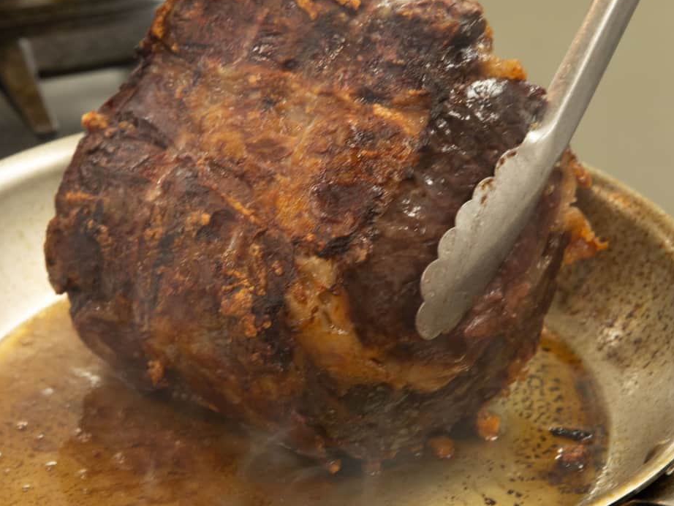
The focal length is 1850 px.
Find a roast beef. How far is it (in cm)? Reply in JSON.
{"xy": [305, 208], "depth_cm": 66.0}
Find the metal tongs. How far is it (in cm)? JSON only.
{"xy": [563, 96], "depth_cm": 66.4}
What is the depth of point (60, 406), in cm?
73.6
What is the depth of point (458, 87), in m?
0.67
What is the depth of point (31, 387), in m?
0.75
